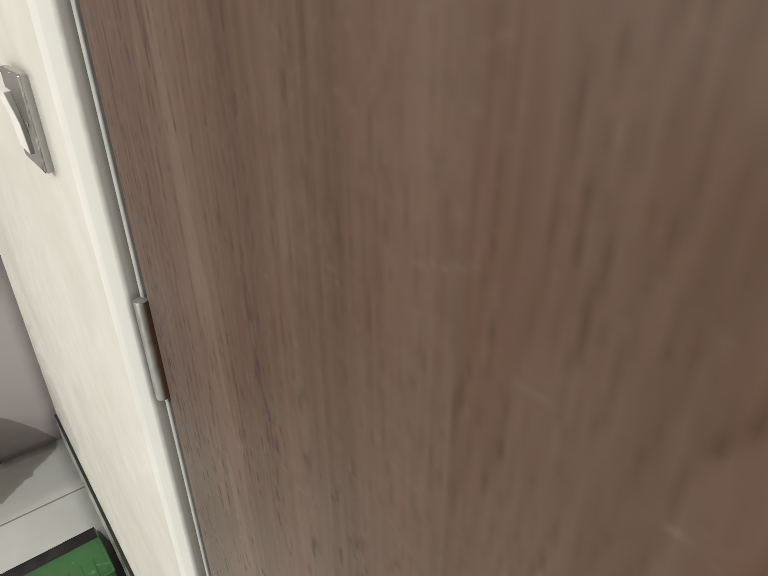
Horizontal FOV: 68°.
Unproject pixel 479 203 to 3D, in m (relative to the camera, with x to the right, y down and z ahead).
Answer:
(0.023, -0.020, 0.135)

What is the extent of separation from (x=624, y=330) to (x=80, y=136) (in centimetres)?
37.2

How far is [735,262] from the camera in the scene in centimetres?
9.5

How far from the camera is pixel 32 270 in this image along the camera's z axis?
38.83 inches

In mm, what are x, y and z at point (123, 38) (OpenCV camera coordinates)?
(-133, -127, 291)

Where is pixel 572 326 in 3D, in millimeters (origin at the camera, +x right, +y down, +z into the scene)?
(41, 8, 125)

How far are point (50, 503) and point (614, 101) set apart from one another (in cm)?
193.6

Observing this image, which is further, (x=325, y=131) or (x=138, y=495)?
(x=138, y=495)

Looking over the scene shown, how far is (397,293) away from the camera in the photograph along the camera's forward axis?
17.2cm

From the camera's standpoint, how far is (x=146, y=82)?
28.5cm

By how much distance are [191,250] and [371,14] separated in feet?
0.658

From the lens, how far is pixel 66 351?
37.67 inches

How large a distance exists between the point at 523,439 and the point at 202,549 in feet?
1.663

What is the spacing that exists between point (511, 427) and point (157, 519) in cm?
69.0

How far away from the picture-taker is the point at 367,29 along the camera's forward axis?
0.482 ft

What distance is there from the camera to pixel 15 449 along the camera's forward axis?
178.5cm

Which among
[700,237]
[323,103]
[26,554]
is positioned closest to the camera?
[700,237]

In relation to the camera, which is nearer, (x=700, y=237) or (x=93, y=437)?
(x=700, y=237)

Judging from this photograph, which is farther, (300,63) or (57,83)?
(57,83)

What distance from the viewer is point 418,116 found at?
14.2 centimetres

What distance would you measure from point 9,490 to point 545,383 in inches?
78.63

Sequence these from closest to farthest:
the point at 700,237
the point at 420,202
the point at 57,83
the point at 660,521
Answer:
the point at 700,237, the point at 660,521, the point at 420,202, the point at 57,83

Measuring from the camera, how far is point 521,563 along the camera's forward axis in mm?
166
